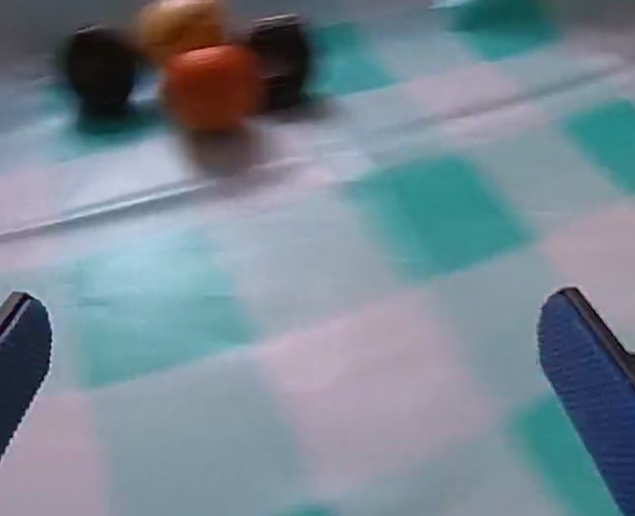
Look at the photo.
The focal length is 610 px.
Compute the depth of the loosely bunched fruits at (189, 60) in camera coordinates.
A: 14.6 cm
B: 37.4 cm
C: 23.4 cm
D: 9.1 cm
C
How far is the rumpled tablecloth at (399, 169) from where the picture was taken?
A: 43.6 cm
B: 77.0 cm
C: 136.1 cm
D: 24.7 cm
D
Is point (24, 187) nearer the camera than point (566, 445), or is it the reverse?
A: point (24, 187)
B: point (566, 445)
B
Is point (330, 361) nearer than 40 cm to the camera or not?
A: No
B: Yes
B
